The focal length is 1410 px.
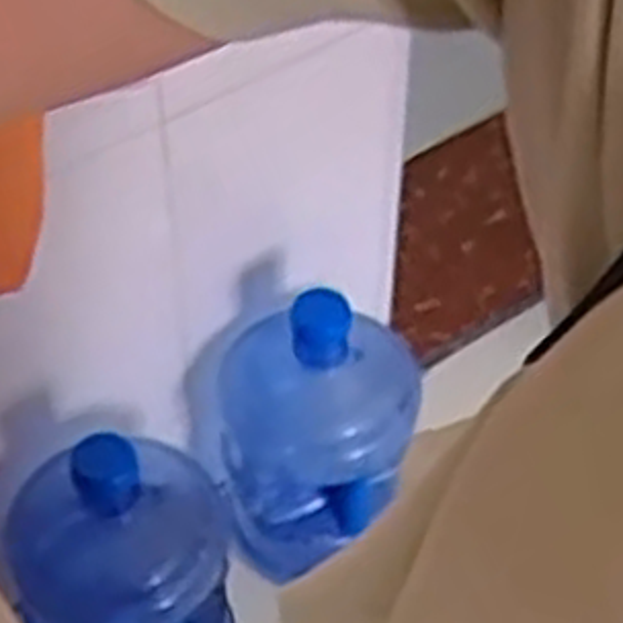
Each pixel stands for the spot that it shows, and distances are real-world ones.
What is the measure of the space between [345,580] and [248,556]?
105.0cm

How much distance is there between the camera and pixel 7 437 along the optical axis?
4.181 ft

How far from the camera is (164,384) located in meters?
1.363

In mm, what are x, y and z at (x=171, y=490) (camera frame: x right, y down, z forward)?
(-125, 161, 1262)

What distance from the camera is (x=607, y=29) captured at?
0.193 metres

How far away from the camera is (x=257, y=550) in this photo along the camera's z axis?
4.509ft

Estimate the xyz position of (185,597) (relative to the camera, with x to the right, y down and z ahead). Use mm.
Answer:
(-110, 250, 1229)

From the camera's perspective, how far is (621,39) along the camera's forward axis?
0.192 meters

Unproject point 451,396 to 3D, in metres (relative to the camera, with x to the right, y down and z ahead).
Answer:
(0.163, 0.099, 1.630)

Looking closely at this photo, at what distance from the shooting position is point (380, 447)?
1.292m

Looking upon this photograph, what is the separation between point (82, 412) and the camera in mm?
1313

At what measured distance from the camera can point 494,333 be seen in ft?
5.568

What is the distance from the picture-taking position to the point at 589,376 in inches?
8.54
